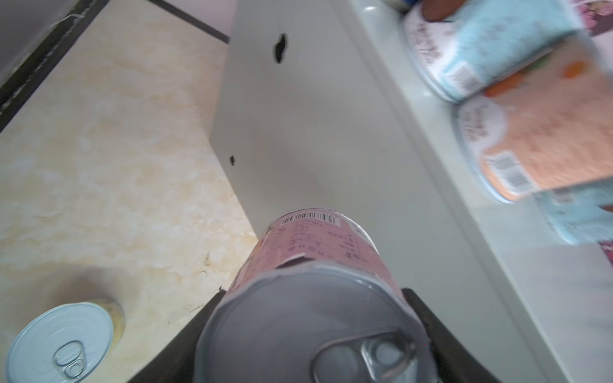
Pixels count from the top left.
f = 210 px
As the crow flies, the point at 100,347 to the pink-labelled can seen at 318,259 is 30.9 centimetres.
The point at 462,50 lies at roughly 12.7 centimetres from the camera.
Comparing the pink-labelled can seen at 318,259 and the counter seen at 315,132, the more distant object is the counter.
